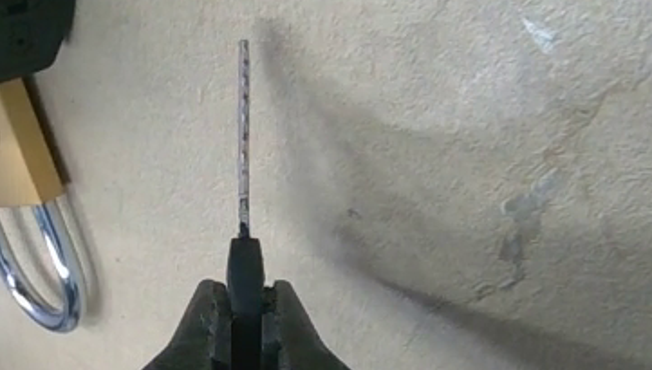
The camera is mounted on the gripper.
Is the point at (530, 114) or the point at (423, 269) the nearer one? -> The point at (530, 114)
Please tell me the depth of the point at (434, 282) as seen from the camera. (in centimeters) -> 14.2 centimetres
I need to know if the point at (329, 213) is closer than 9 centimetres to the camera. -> No
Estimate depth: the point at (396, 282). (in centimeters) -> 14.8 centimetres
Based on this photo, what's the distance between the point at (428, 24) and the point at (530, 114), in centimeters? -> 2.1 centimetres
